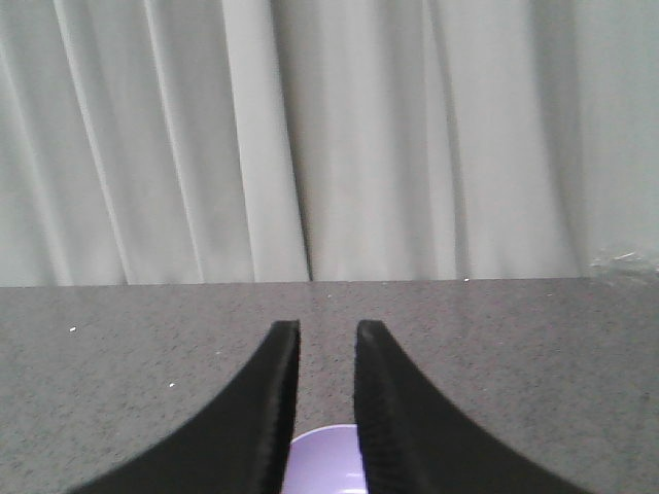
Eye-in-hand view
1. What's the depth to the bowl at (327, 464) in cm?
43.8 cm.
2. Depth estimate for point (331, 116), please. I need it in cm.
76.1 cm.
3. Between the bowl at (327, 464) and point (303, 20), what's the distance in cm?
56.4 cm.
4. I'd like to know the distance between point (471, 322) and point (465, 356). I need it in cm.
7.7 cm.
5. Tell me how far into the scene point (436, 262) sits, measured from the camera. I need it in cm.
80.2 cm.
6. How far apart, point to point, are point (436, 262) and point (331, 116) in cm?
27.9 cm.
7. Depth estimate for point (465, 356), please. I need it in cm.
61.2 cm.
